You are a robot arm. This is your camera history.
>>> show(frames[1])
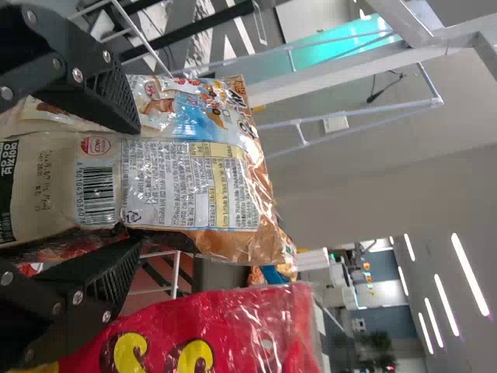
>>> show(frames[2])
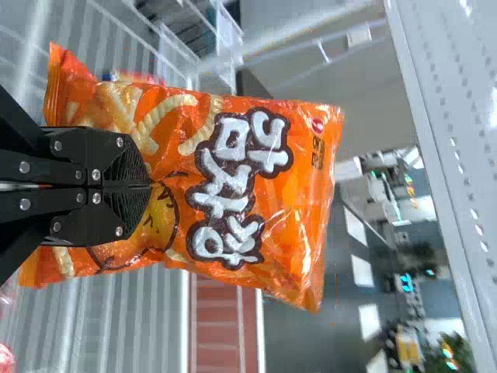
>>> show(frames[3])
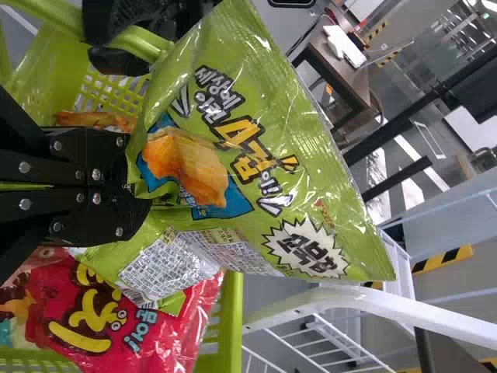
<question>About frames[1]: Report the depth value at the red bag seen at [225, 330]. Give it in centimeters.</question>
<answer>~13.9 centimetres.</answer>
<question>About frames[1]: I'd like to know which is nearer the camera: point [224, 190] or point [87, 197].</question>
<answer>Point [87, 197].</answer>
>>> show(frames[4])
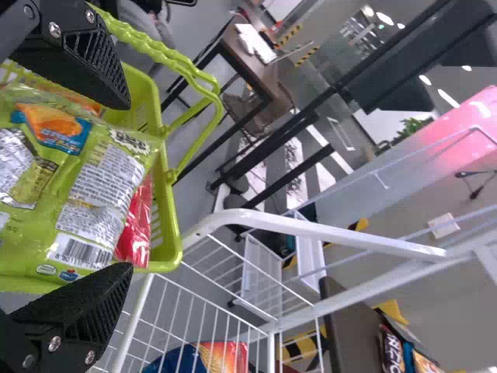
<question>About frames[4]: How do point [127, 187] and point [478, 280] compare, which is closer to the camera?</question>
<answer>Point [127, 187].</answer>
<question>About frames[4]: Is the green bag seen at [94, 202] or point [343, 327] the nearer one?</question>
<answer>The green bag seen at [94, 202].</answer>
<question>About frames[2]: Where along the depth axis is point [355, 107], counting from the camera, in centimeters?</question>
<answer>~164.8 centimetres.</answer>
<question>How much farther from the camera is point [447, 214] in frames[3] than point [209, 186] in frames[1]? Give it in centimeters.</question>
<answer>166.9 centimetres.</answer>
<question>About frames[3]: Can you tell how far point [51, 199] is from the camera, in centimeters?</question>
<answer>~10.7 centimetres.</answer>
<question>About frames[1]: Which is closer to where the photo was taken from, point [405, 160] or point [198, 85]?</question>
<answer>Point [198, 85].</answer>
